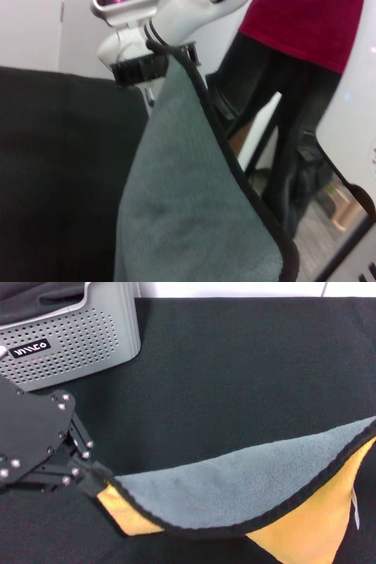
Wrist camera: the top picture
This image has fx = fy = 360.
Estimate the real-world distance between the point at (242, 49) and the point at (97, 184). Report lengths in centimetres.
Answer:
I get 62.0 cm.
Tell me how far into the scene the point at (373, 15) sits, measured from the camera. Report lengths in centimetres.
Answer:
That's 32.1 cm.
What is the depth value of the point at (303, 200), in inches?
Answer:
Maybe 46.5 in.
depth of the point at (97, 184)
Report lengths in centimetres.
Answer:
About 57.6 cm.
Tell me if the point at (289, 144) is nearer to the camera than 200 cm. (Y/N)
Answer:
Y
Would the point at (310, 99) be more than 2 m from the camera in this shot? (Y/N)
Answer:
N
